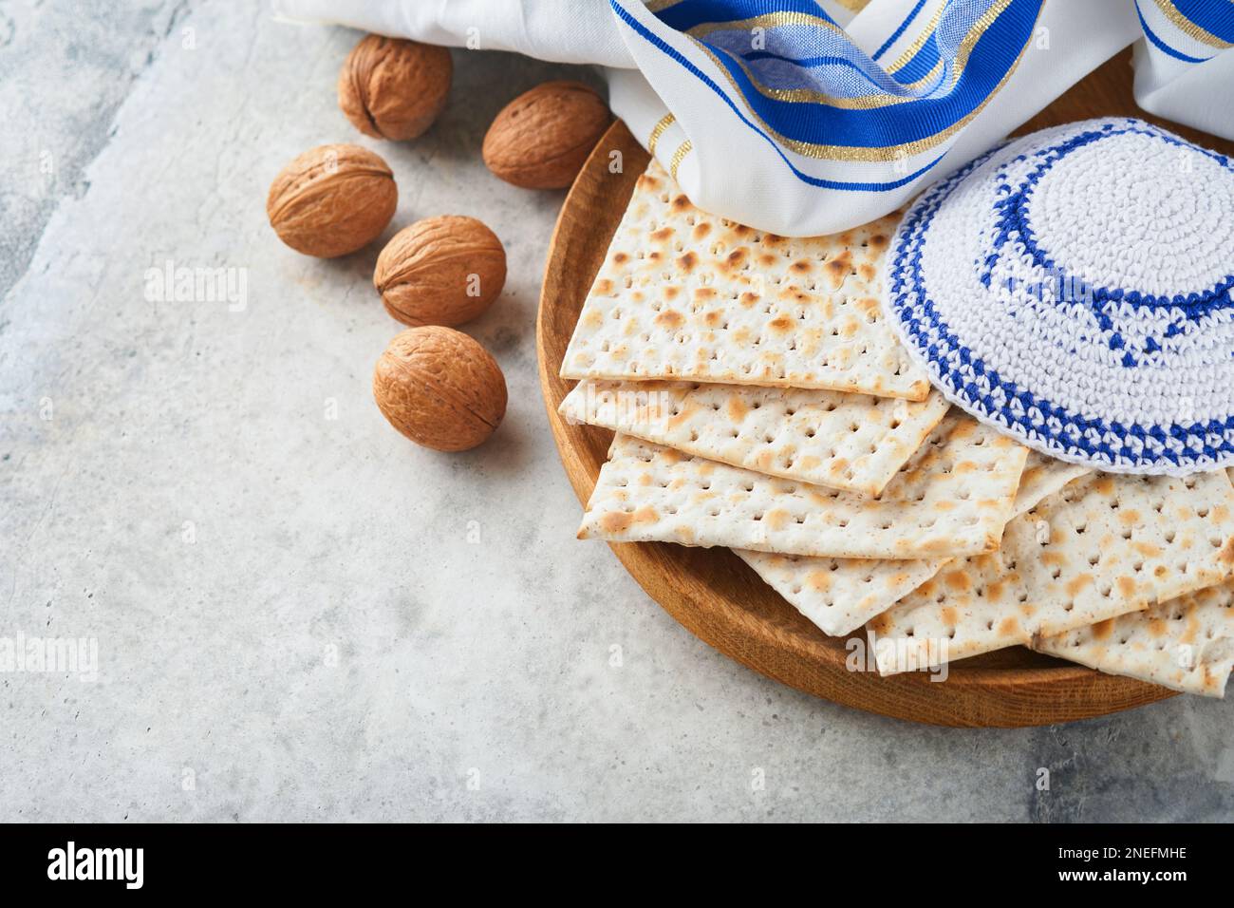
Q: Distance of the matzah cracker seen at (x=805, y=512) from the lens?
(A) 0.505 m
(B) 0.316 m
A: (A)
Q: What is the depth value of the walnut shell seen at (x=439, y=388)?
(A) 0.160 m
(B) 0.299 m
(C) 1.046 m
(D) 0.560 m
A: (D)
Q: What's the distance from my viewpoint to pixel (x=1056, y=47)?
(A) 2.502 m
(B) 0.567 m
(C) 0.270 m
(D) 1.191 m
A: (B)
Q: At what distance from the camera does pixel (x=1129, y=544) appear?
(A) 0.814 m
(B) 1.335 m
(C) 0.497 m
(D) 0.303 m
A: (C)
Q: In this picture, how far from the camera is pixel (x=861, y=207)?
(A) 0.549 m
(B) 2.132 m
(C) 1.357 m
(D) 0.863 m
A: (A)
